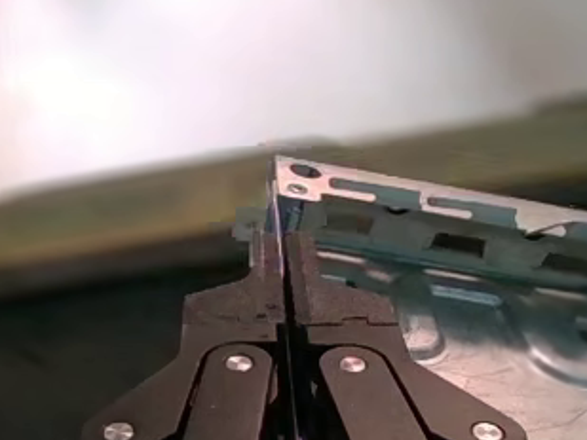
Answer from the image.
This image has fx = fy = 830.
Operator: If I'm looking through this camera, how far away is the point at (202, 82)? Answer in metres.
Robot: The camera is 0.500 m from the point at (202, 82).
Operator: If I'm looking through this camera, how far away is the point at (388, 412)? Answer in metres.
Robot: The camera is 0.103 m from the point at (388, 412).
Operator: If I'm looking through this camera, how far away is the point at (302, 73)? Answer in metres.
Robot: The camera is 0.496 m from the point at (302, 73).
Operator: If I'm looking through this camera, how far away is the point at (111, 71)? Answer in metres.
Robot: The camera is 0.514 m from the point at (111, 71).
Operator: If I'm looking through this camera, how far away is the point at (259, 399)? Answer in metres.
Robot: The camera is 0.105 m from the point at (259, 399).
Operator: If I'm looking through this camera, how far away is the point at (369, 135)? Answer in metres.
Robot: The camera is 0.463 m from the point at (369, 135).
